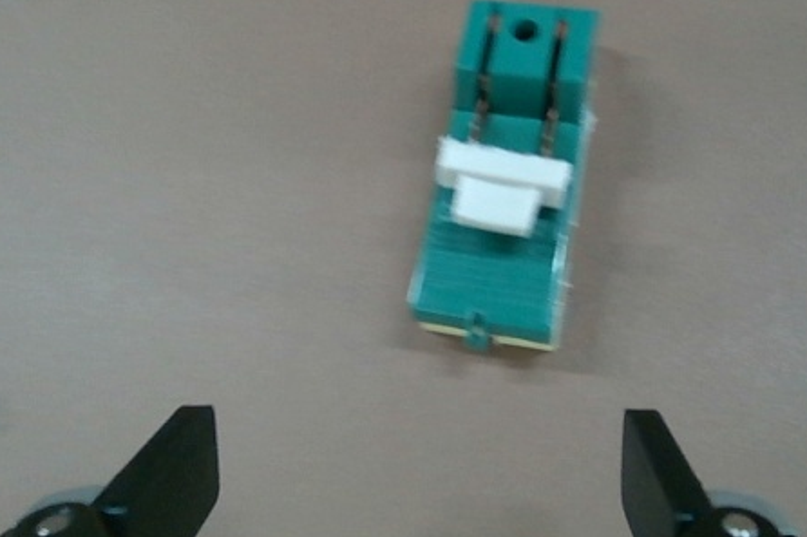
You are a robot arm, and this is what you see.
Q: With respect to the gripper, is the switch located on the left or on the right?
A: That's right.
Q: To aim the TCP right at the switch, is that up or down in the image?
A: Move the hand up.
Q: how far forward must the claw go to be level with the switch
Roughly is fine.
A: Something like 4 cm.
